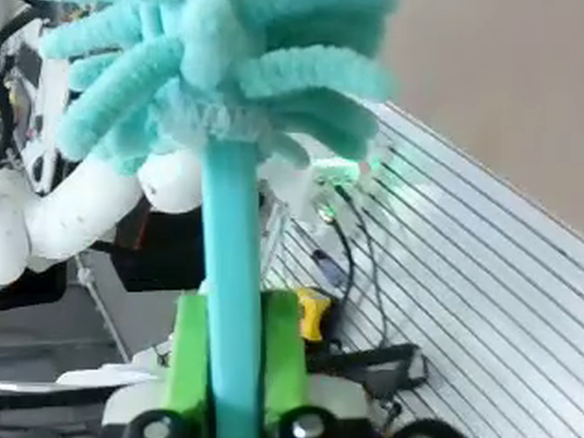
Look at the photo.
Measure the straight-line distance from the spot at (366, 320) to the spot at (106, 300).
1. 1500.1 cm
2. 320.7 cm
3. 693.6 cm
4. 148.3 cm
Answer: 2
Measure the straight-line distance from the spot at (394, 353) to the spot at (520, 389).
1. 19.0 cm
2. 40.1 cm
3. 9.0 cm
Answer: 1
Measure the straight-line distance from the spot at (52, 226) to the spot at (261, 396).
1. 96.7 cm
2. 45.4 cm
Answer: 1
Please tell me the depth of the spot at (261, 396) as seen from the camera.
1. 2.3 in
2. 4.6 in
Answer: 2
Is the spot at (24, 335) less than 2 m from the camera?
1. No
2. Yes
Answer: 1
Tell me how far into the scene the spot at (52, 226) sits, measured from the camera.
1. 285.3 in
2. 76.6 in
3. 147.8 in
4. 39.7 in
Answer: 4
